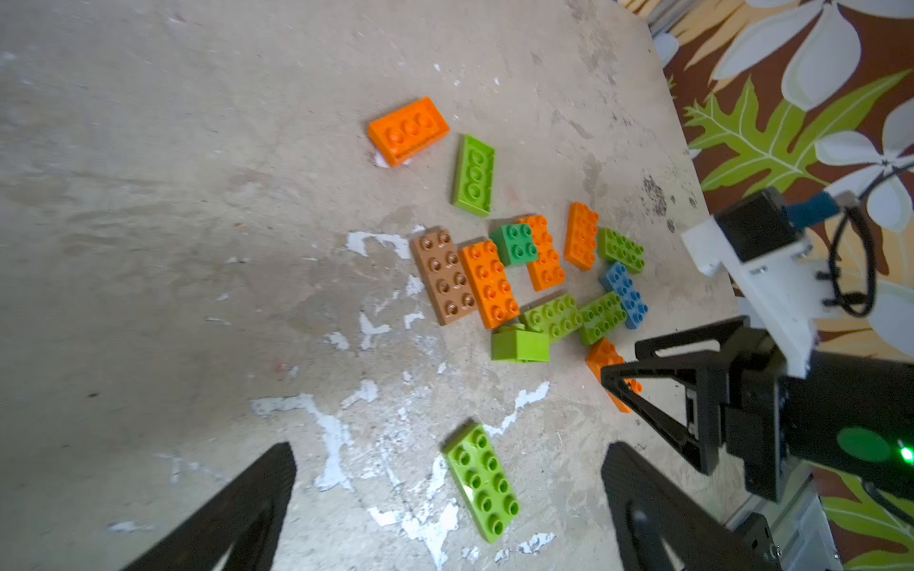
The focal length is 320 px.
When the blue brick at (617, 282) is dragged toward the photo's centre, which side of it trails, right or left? Right.
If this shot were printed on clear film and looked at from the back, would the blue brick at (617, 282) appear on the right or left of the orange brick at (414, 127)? Left.
